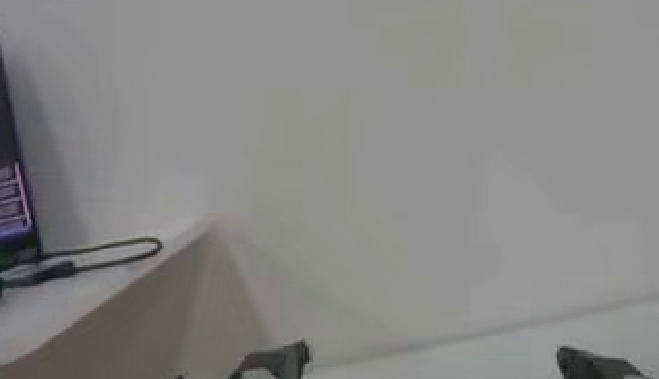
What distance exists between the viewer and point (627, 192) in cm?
66.8

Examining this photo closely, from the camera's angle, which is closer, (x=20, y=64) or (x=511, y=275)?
(x=511, y=275)

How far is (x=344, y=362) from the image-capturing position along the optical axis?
2.427 ft

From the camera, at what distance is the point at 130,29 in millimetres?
733

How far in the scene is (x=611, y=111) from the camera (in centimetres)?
65.9

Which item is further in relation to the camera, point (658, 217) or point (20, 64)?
point (20, 64)

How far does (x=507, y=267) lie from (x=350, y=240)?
17.9cm

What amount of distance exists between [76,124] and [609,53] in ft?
1.950

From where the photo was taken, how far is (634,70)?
2.133 feet

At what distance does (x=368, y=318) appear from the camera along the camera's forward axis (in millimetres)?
731

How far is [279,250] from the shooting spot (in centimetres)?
73.7

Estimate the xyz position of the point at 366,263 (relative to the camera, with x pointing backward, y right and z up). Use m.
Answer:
(-0.723, 0.044, -0.085)

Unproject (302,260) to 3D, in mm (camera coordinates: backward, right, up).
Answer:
(-734, -28, -81)

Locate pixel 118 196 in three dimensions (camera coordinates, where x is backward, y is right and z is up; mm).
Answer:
(-760, -236, -8)

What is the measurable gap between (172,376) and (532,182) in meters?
0.476

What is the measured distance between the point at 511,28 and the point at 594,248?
25.9 centimetres

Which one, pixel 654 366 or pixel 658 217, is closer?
pixel 654 366

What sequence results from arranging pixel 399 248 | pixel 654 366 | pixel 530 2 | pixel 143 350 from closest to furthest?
1. pixel 654 366
2. pixel 530 2
3. pixel 399 248
4. pixel 143 350

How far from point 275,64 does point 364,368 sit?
0.348 m

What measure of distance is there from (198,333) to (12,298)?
25.6 centimetres

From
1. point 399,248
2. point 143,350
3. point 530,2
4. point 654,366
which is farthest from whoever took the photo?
point 143,350

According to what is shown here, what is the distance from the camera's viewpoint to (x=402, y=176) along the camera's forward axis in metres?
0.704

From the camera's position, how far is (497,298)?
0.705 meters
